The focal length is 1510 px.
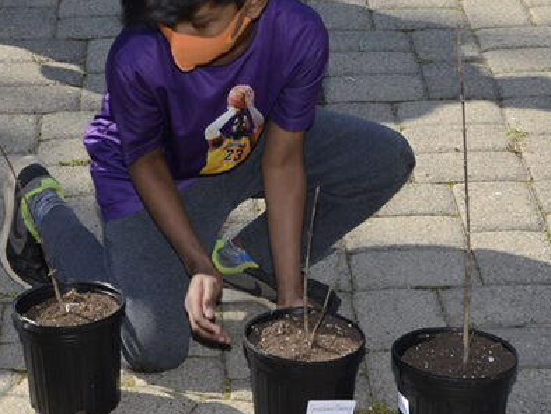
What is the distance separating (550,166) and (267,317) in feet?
5.26

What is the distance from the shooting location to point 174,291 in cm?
391

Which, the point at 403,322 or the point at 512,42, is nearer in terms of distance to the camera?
the point at 403,322

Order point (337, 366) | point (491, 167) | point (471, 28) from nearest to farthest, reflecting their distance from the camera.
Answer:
point (337, 366), point (491, 167), point (471, 28)

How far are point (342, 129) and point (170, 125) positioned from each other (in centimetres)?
52

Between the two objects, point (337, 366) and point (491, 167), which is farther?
point (491, 167)

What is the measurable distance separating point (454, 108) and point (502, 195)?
0.64 m

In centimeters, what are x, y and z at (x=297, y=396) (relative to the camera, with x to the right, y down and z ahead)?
(5, 43, 347)

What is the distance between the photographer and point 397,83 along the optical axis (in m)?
5.41

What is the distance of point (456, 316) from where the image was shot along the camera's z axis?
417cm

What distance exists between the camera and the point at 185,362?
3991mm

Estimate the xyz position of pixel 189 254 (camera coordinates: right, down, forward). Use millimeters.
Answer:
(-209, 116, 3712)

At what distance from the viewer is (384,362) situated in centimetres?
398

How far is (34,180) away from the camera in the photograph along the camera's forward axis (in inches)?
169

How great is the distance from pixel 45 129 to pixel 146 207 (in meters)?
1.37

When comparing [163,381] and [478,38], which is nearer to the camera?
[163,381]

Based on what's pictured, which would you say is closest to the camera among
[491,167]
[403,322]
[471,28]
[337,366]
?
[337,366]

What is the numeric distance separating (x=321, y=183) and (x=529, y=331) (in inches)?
26.4

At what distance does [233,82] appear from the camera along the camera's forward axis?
379cm

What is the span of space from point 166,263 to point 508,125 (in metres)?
1.64

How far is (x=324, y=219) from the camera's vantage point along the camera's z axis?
4.22 m

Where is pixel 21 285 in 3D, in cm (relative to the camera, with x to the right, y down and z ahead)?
(-72, 22, 427)

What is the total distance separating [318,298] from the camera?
4.07 m
